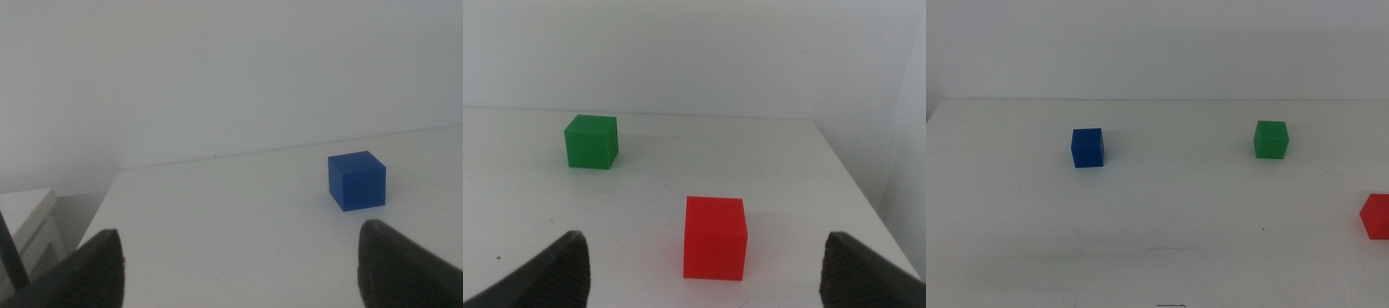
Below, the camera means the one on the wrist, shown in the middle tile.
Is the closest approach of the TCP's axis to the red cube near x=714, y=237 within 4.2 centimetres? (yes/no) no
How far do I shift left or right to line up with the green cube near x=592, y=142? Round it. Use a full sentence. Taken left-right from the claw, the green cube near x=592, y=142 is located 12 centimetres left.
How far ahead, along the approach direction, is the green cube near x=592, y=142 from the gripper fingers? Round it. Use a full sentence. Measured along the approach axis, the fingertips are short of the green cube near x=592, y=142 by 34 centimetres.
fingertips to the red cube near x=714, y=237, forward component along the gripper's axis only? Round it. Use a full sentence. The forward offset of the red cube near x=714, y=237 from the gripper's fingertips along the approach axis is 16 centimetres.
